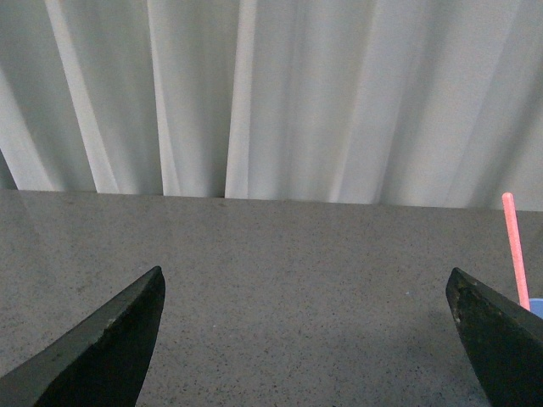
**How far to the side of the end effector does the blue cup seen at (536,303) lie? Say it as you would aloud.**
right twenty-four centimetres

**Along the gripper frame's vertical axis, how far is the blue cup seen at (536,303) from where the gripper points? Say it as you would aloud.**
down seventeen centimetres

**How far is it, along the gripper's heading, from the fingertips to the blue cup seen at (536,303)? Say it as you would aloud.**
fifteen centimetres

